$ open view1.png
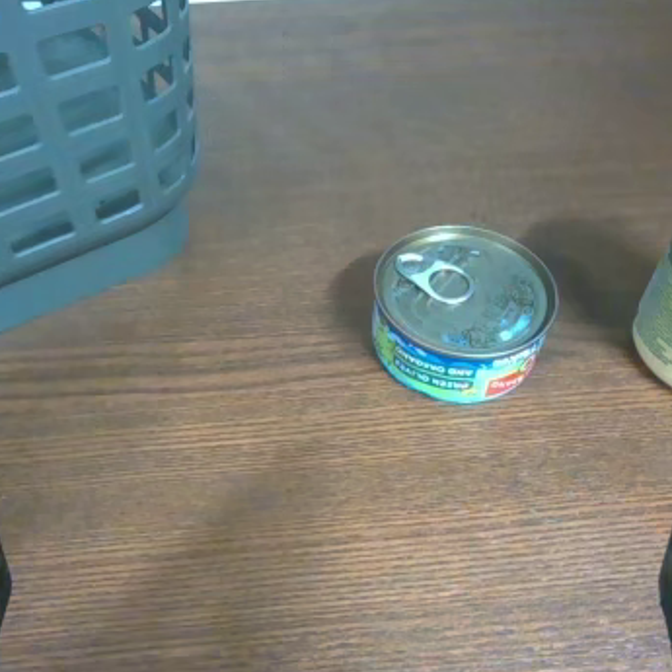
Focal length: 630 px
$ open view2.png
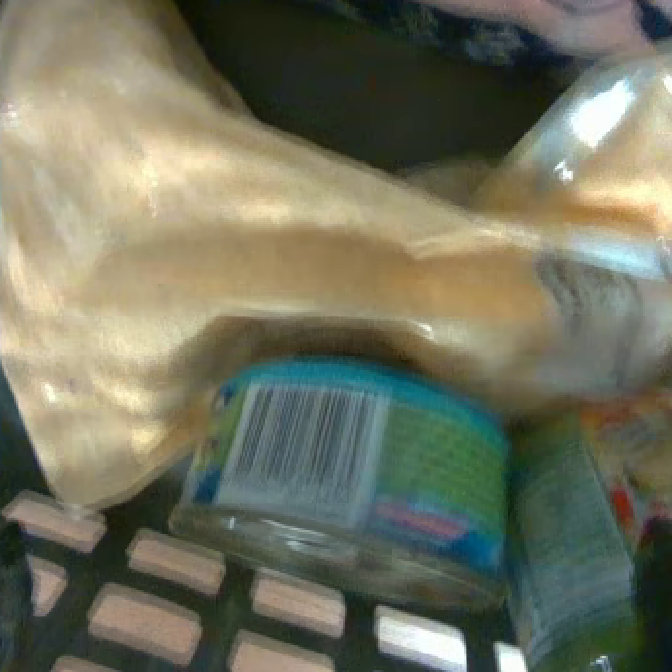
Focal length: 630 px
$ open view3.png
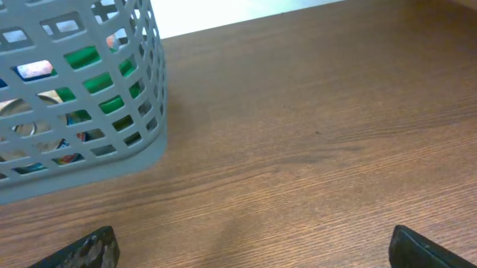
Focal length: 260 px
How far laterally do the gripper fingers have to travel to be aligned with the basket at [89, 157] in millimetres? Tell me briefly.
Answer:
Probably 171 mm to the left.
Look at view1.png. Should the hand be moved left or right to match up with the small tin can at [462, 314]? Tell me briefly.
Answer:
For the small tin can at [462, 314], it's right.
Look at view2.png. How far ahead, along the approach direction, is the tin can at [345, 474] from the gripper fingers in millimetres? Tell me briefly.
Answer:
Around 29 mm to go.
